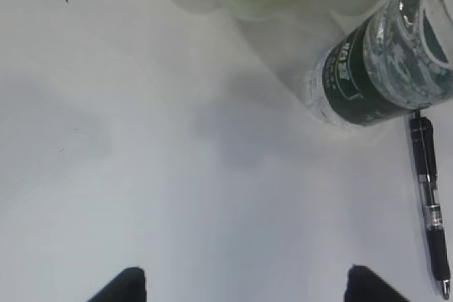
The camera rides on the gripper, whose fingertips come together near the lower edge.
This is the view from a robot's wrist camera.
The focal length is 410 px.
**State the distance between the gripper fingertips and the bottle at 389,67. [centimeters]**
Around 13.3 cm, I'd say.

